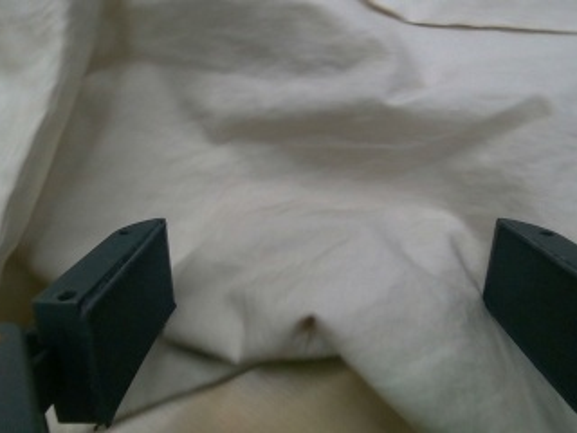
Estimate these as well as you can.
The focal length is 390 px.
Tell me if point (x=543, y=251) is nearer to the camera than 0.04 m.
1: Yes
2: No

2

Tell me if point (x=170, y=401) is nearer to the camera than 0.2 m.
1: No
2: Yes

2

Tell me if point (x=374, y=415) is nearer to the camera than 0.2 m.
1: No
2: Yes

2

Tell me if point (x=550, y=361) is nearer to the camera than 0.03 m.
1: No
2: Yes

1

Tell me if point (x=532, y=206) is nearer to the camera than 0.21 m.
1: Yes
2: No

1

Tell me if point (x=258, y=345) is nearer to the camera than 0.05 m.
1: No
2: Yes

1

